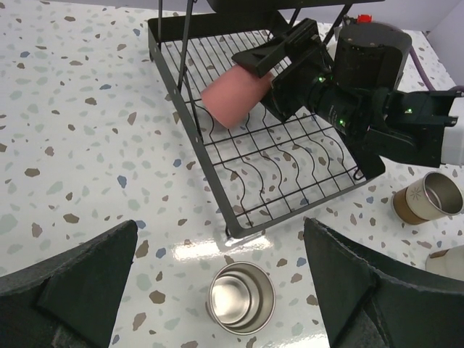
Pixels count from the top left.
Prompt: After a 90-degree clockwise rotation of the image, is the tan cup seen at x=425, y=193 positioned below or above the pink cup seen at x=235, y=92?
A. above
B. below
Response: B.

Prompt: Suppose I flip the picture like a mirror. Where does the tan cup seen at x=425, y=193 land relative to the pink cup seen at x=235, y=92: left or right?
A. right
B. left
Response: B.

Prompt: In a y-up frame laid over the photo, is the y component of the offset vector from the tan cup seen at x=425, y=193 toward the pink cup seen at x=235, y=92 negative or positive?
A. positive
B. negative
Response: A.

